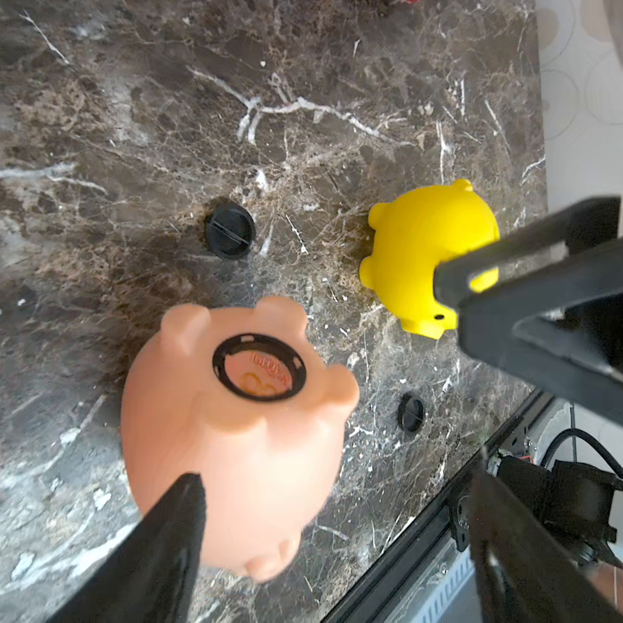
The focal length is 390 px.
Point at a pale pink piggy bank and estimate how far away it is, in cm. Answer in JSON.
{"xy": [238, 408], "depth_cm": 15.6}
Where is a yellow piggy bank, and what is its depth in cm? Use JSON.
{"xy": [436, 223], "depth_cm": 29.3}
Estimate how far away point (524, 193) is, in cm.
57.3
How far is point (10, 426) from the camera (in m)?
0.191
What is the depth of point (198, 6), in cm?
24.7
